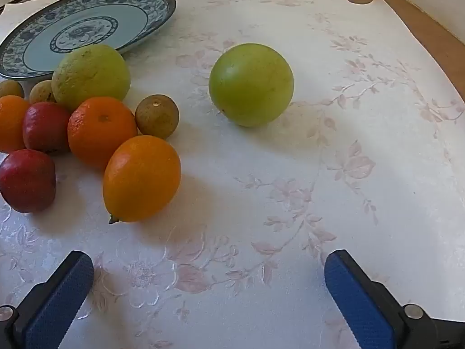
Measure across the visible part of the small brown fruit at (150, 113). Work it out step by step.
Physical span ≈ 2.3 cm
Opposite edges: (135, 110), (178, 120)
Span in pixels = √((178 - 135)² + (120 - 110)²) = 44 px
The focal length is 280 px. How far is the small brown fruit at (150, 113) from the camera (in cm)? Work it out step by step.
Depth = focal length × physical span / span in pixels = 280 × 2.3 / 44 = 14.6 cm
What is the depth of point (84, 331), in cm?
9.6
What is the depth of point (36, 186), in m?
0.112
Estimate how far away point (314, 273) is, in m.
0.111
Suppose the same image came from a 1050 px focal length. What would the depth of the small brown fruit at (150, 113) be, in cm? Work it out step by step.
Depth = focal length × physical span / span in pixels = 1050 × 2.3 / 44 = 54.9 cm
